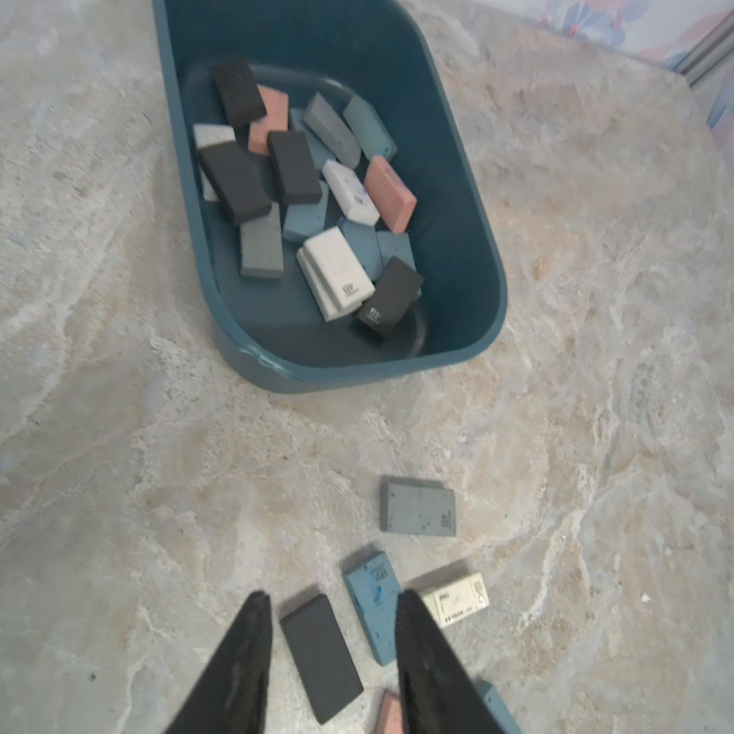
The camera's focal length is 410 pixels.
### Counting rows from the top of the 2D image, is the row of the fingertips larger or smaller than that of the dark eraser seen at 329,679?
Smaller.

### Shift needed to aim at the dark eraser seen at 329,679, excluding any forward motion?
0.003 m to the left / 0.121 m down.

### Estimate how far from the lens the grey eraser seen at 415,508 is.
Approximately 0.233 m.

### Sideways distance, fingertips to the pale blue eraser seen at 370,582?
0.018 m to the right.

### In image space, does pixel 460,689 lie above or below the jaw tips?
Below.

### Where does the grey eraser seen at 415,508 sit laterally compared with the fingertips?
0.045 m to the right.

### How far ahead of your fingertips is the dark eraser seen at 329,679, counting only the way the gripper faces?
Approximately 0.050 m.

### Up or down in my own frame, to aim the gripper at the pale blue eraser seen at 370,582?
Down.

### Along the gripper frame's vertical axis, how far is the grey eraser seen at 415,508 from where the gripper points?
0.081 m down.

